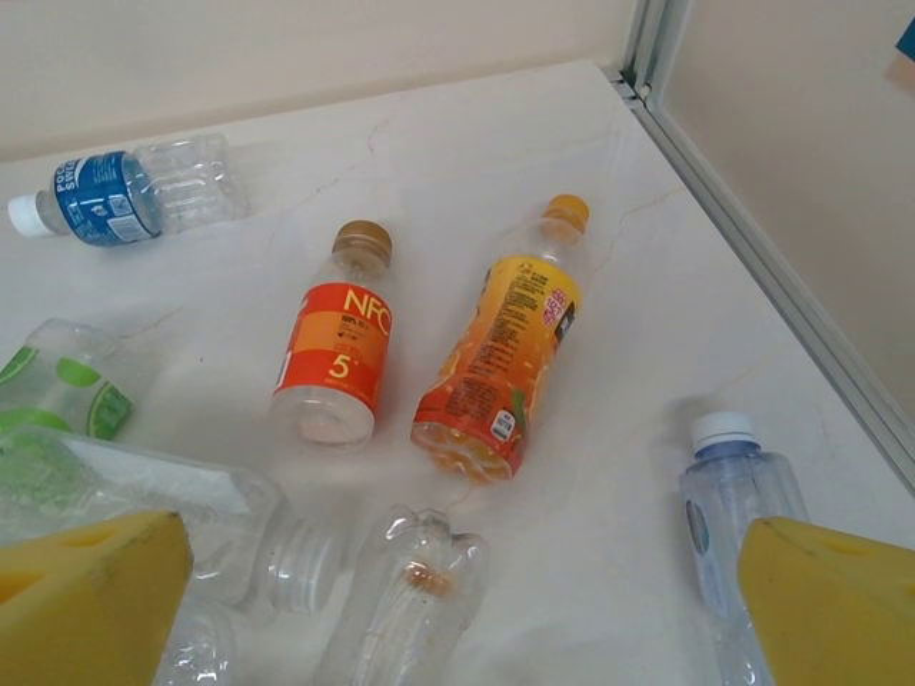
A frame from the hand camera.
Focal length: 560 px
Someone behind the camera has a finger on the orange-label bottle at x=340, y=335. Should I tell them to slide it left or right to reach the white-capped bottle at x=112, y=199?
left

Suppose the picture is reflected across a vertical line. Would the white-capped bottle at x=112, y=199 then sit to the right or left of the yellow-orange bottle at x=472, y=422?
right

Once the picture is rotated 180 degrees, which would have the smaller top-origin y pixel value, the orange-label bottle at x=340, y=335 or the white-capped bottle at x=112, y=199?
the orange-label bottle

